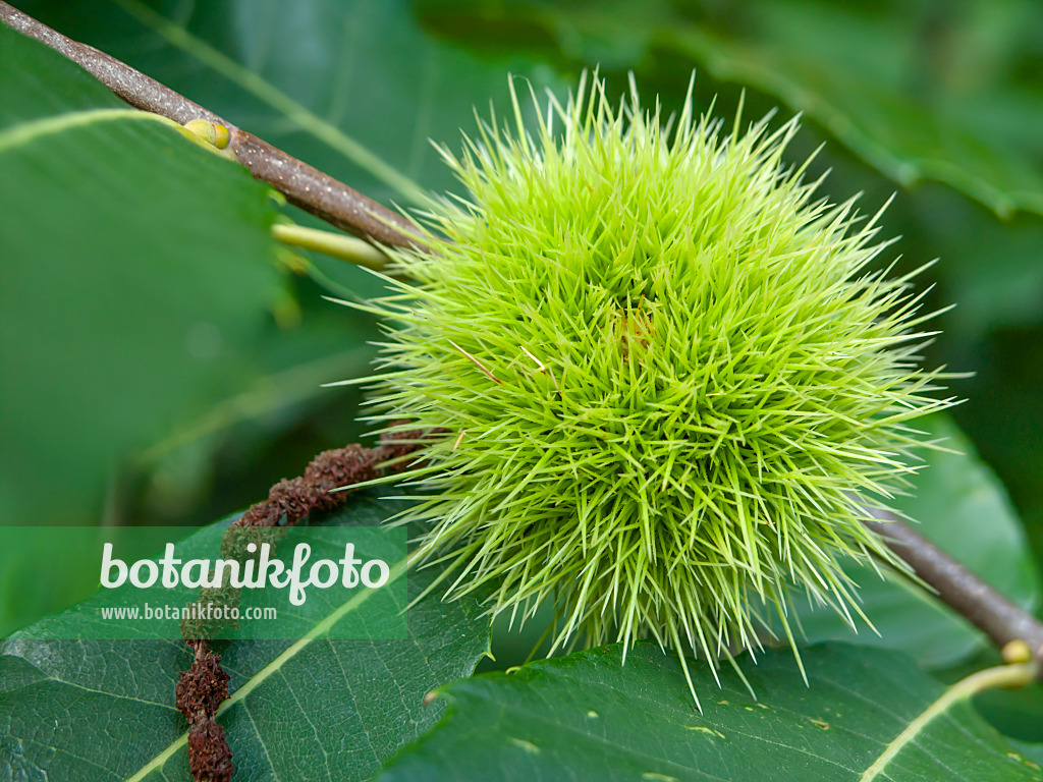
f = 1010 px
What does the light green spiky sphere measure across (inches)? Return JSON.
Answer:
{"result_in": 2.6}
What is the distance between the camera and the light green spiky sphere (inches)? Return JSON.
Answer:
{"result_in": 4.2}
